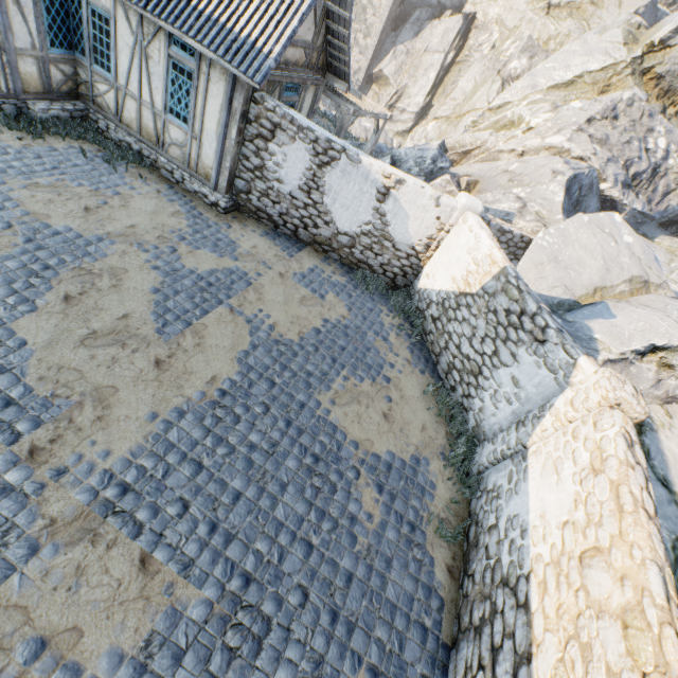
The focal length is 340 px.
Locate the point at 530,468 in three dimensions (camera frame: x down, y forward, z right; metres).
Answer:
(2.17, 5.67, 3.20)

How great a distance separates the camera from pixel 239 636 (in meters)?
4.02

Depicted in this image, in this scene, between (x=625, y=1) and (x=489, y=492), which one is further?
(x=625, y=1)

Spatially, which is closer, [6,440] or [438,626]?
[6,440]

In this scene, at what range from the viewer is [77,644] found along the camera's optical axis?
3484 millimetres

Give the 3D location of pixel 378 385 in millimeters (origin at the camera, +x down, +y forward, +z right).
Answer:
(1046, 7691, 901)

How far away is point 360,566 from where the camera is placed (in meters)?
5.06

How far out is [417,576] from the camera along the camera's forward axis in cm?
530

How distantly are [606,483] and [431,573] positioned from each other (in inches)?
115

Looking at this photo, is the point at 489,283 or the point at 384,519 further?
the point at 489,283

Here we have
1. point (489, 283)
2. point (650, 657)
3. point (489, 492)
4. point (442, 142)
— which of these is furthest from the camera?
point (442, 142)

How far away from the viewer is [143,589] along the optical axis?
395cm

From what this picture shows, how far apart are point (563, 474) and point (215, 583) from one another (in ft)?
16.4

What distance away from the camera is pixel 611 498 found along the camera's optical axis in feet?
13.4

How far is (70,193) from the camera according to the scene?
302 inches

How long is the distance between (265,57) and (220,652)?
32.8ft

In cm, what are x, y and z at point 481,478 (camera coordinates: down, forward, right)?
(278, 676, 284)

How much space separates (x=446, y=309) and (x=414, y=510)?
5.06 meters

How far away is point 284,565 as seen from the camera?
15.3 feet

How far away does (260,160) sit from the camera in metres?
8.94

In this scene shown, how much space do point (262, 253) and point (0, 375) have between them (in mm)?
5853

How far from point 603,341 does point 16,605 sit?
9.21 m

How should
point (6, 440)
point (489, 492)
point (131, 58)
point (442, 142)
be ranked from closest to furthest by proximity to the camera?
point (6, 440) → point (489, 492) → point (131, 58) → point (442, 142)
